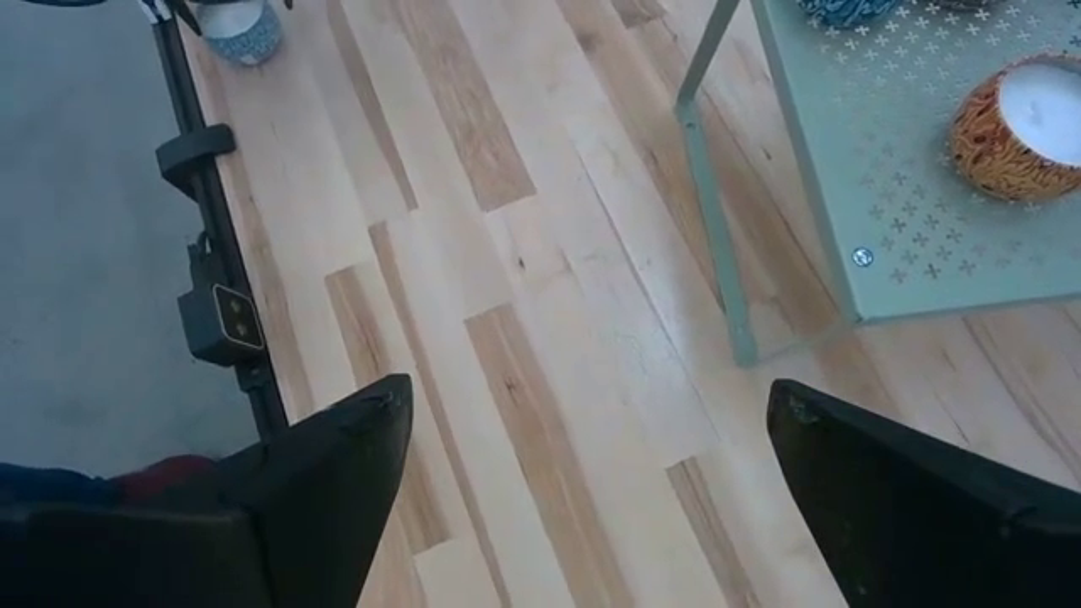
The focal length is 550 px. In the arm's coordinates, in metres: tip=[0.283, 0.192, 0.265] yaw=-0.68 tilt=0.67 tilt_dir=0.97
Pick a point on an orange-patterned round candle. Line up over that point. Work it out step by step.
Orange-patterned round candle: pixel (1015, 135)
Spot straight below the gripper: (581, 453)
Error right in the image ≈ 0.181 m
Error up in the image ≈ 0.122 m
Image right, in the arm's axes = (cos(yaw), sin(yaw)) = (cos(-0.68), sin(-0.68)) = (0.778, -0.629)
Image up, in the arm's axes = (-sin(yaw), cos(yaw)) = (0.629, 0.778)
Move = error right · image right + error up · image up = 0.181 · (0.778, -0.629) + 0.122 · (0.629, 0.778) = (0.218, -0.019) m
New position = tip + move = (0.283, 0.192) + (0.218, -0.019) = (0.501, 0.173) m
Length of the move = √(0.218² + (-0.019)²) = 0.219 m
Lined up before moving (within 0.02 m)? 0.219 ≥ 0.02, so no
